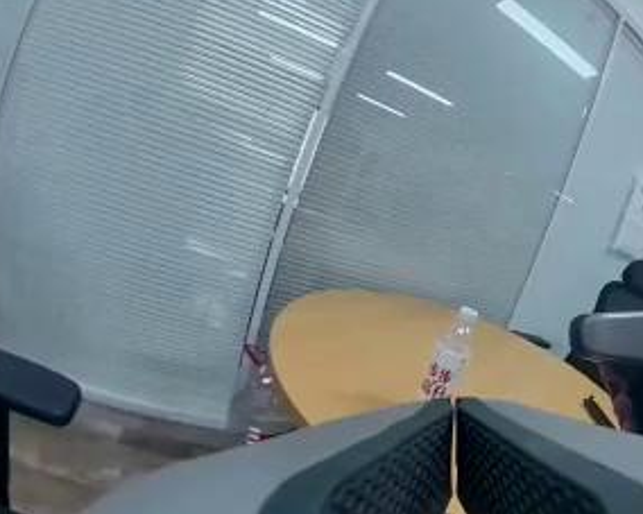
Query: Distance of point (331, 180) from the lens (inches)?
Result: 47.0 in.
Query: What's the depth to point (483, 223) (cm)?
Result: 126.2 cm.
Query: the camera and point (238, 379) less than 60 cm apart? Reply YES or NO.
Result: NO.
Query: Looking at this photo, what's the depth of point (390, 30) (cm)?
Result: 104.3 cm.
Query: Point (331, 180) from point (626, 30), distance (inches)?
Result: 63.7 in.
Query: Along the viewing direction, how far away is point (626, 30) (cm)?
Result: 99.1 cm.
